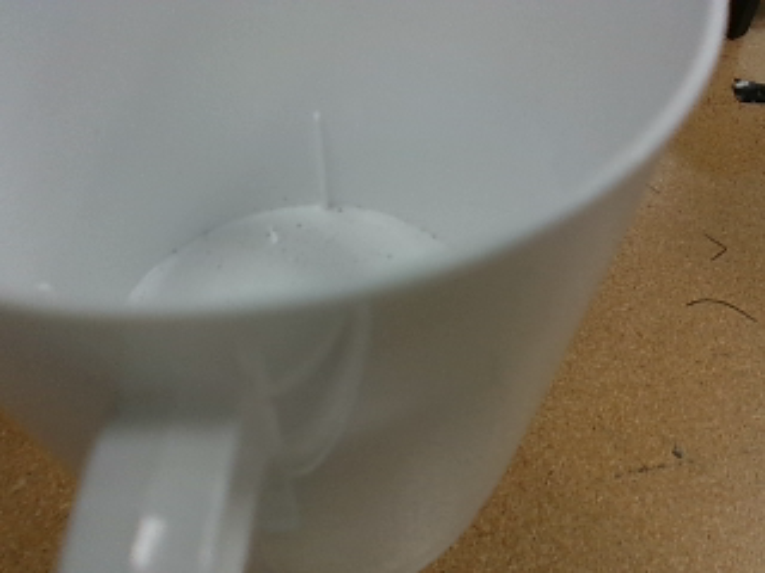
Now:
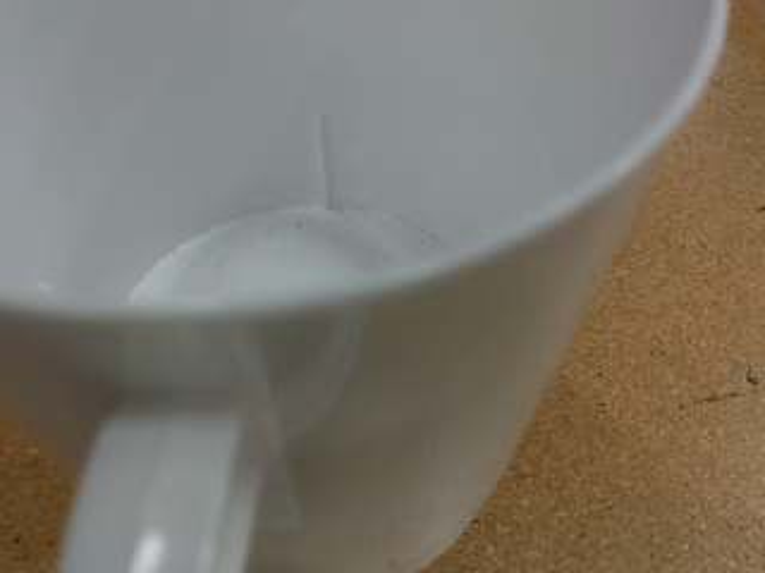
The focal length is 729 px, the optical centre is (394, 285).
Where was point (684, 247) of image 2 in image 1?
[624, 335]
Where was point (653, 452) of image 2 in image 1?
[592, 515]
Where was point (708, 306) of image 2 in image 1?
[642, 388]
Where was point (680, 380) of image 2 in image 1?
[616, 453]
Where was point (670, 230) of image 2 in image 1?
[612, 320]
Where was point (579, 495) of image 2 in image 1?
[529, 551]
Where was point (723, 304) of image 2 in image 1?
[655, 386]
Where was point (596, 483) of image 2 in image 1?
[544, 541]
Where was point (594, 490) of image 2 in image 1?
[541, 547]
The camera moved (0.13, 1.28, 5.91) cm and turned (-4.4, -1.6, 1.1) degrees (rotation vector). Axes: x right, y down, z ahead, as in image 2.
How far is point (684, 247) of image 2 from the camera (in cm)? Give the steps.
Match in image 1: (624, 335)
Lens distortion: small
With the camera's turn undone = (624, 335) rotated by (4.4, 1.6, -1.1) degrees = (646, 274)
Parallax in x = 646 - 684 = -38 px
Pixels from centre = 646 - 394 = 252 px
Depth = (focal length * move right - pixels from centre * move ahead) / parallax = (729 * 0.13 - 252 * 5.91) / (-38) = (94.77 - 1489.32) / (-38) = -1394.55 / (-38) = 36.7 cm
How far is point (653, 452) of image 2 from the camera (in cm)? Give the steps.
Match in image 1: (592, 515)
Lens distortion: small
With the camera's turn undone = (592, 515) rotated by (4.4, 1.6, -1.1) degrees = (613, 452)
Parallax in x = 613 - 653 = -40 px
Pixels from centre = 613 - 394 = 219 px
Depth = (focal length * move right - pixels from centre * move ahead) / parallax = (729 * 0.13 - 219 * 5.91) / (-40) = (94.77 - 1294.29) / (-40) = -1199.52 / (-40) = 30.0 cm
